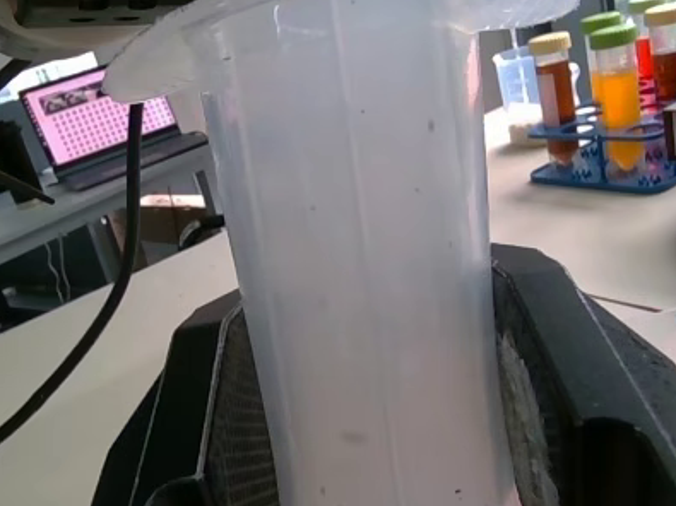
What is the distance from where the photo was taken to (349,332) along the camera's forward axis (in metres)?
0.078

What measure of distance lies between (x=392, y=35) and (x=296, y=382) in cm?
4.1

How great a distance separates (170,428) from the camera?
0.219 feet

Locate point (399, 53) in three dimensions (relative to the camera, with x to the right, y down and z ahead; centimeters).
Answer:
(0.7, -2.2, 7.4)

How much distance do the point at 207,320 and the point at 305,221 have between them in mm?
19

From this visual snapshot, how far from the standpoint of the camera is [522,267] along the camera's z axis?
0.274 ft

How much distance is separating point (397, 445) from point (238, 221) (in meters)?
0.033

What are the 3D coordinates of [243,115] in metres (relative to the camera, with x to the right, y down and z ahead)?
(-0.011, -0.015, 0.076)

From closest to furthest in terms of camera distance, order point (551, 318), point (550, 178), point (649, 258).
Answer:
point (551, 318), point (649, 258), point (550, 178)

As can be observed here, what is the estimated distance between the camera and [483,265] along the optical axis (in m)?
0.082

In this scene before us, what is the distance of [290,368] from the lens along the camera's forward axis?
0.080 meters

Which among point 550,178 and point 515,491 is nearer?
point 515,491

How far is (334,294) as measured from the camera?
7.7 centimetres

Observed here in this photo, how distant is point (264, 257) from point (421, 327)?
0.020m

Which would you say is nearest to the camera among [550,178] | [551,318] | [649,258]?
[551,318]

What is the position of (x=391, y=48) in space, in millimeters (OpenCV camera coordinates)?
(6, -22, 73)

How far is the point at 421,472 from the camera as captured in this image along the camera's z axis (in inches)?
3.26

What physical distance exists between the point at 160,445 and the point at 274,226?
0.088 feet

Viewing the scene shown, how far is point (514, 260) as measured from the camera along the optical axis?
85 millimetres

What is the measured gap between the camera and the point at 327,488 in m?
0.083

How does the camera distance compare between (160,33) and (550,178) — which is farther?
(550,178)

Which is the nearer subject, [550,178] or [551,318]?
[551,318]
